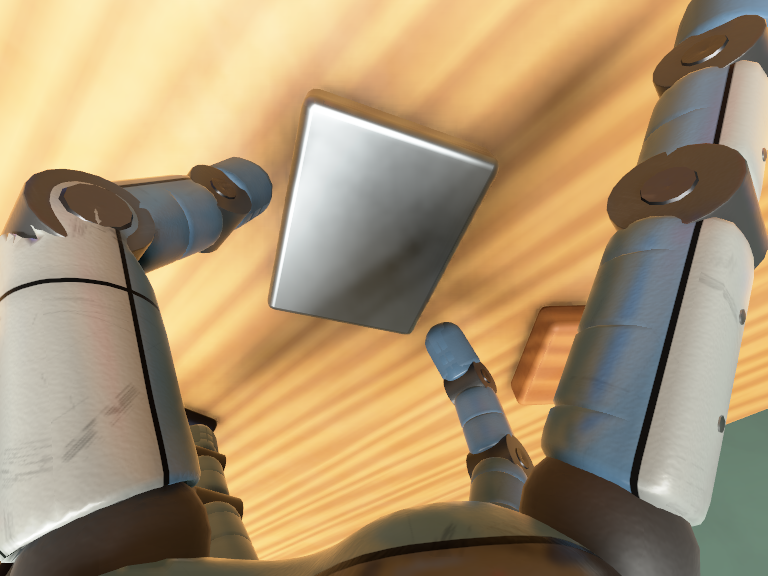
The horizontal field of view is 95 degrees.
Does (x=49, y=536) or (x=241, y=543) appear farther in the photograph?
(x=241, y=543)

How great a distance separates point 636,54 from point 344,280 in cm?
13.0

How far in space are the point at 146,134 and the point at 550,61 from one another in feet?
0.47

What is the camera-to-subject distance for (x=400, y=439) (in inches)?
10.52

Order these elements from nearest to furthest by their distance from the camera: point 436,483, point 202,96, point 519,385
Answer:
point 202,96 → point 519,385 → point 436,483

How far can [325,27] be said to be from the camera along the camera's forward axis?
0.11m

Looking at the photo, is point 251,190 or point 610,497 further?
point 251,190

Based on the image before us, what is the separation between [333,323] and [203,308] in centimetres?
6.5

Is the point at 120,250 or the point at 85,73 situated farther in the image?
the point at 85,73

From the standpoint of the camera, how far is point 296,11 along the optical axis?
0.11 metres

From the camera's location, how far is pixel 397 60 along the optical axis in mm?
116

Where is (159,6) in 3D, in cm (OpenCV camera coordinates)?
(-6.6, -8.3, 10.4)

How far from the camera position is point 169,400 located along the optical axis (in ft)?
0.16

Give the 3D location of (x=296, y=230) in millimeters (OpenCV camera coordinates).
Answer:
(-33, -21, 132)

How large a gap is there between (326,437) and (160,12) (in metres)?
0.25

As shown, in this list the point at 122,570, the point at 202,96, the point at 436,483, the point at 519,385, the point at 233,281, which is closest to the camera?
the point at 122,570

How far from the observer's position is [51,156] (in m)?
0.13

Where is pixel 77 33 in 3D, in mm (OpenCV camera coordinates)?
(-92, -76, 106)

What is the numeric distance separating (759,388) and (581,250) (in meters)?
0.22

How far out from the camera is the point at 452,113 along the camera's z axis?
0.13 meters

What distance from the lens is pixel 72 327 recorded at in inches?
1.79

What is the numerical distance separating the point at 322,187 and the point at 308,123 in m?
0.02

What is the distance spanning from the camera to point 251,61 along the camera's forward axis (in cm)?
11.4
